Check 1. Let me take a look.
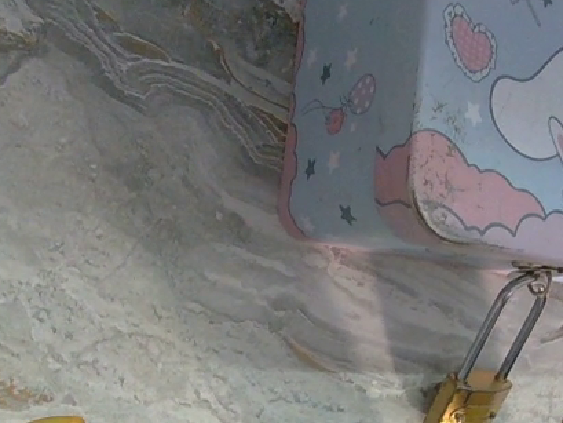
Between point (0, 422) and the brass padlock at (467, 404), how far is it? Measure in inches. 6.1
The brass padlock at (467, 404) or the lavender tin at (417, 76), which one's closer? lavender tin
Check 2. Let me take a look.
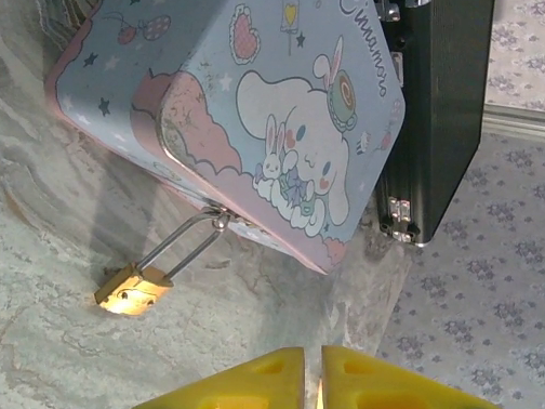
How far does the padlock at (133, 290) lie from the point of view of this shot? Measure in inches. 8.5
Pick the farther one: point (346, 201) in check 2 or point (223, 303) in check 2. point (223, 303) in check 2
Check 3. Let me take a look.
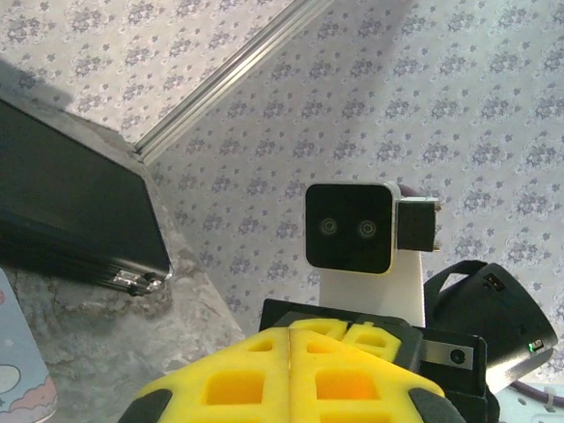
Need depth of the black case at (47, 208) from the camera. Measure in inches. 15.5
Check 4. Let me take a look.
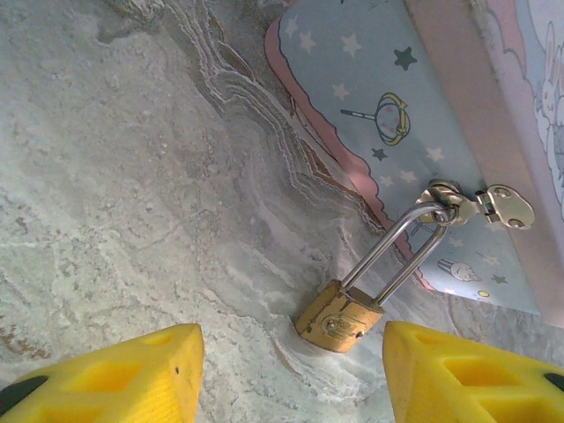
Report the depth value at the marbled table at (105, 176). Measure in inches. 3.9
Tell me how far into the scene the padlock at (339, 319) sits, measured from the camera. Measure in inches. 5.3
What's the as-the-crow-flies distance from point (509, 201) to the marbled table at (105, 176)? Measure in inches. 4.9
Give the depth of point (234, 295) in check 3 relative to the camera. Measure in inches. 32.1
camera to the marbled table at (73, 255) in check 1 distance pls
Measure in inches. 6.3
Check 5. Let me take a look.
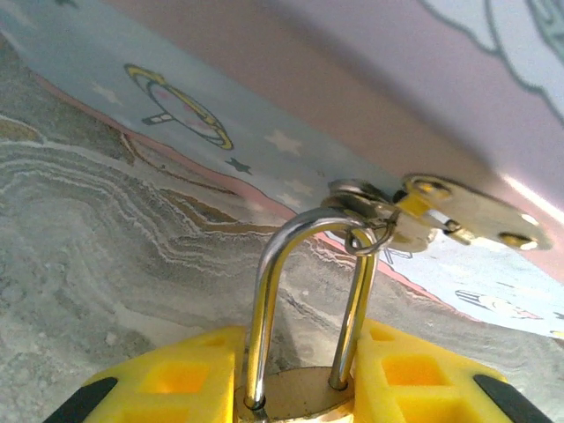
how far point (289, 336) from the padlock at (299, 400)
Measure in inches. 1.0
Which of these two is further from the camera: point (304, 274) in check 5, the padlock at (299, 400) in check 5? point (304, 274) in check 5
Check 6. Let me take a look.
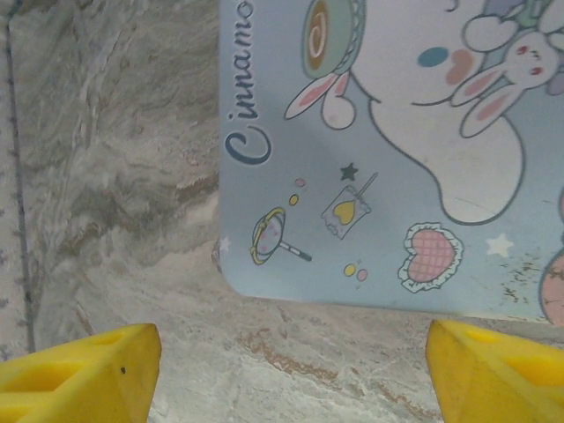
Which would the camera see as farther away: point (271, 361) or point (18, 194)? point (18, 194)
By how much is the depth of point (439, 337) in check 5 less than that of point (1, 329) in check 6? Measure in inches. 11.4
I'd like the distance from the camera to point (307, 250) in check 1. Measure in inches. 7.6
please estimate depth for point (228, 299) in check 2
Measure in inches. 12.3
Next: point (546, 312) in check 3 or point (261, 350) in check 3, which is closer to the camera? point (261, 350) in check 3
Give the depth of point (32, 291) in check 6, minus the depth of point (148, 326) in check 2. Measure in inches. 5.6
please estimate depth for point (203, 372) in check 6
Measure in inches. 9.5
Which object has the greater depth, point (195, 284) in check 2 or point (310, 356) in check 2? point (310, 356) in check 2
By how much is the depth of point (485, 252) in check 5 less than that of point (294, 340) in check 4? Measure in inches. 3.3
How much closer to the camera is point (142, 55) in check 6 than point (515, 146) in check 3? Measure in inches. 14.4
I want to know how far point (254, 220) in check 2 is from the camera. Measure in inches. 7.3
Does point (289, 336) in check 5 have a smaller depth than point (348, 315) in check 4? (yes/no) yes
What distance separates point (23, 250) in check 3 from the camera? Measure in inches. 14.7
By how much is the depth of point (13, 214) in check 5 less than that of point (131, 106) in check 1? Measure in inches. 3.5
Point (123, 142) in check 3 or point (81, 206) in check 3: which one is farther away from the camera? point (123, 142) in check 3
